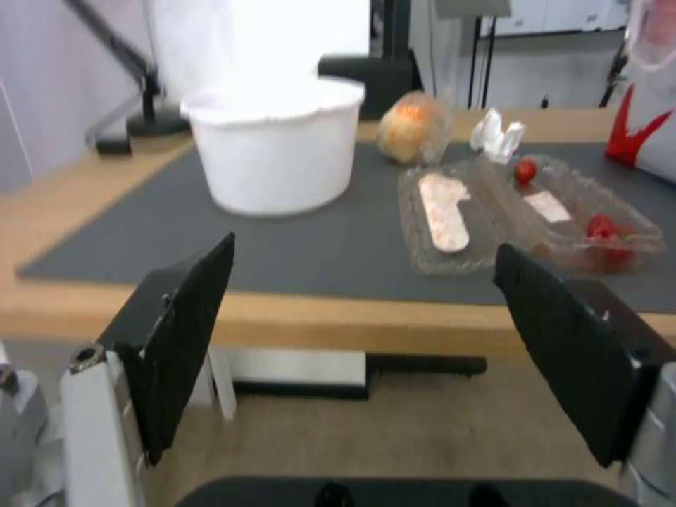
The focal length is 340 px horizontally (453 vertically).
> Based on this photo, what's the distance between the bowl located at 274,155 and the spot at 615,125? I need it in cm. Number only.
51.6
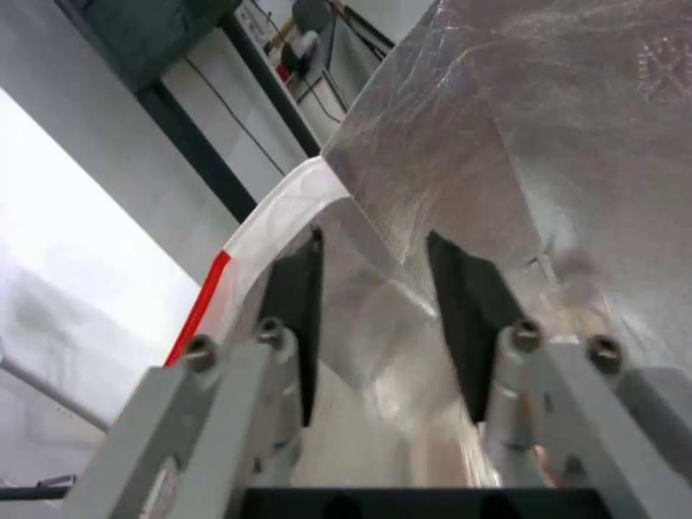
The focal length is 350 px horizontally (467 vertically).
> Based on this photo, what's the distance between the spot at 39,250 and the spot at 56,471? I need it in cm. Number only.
62.7
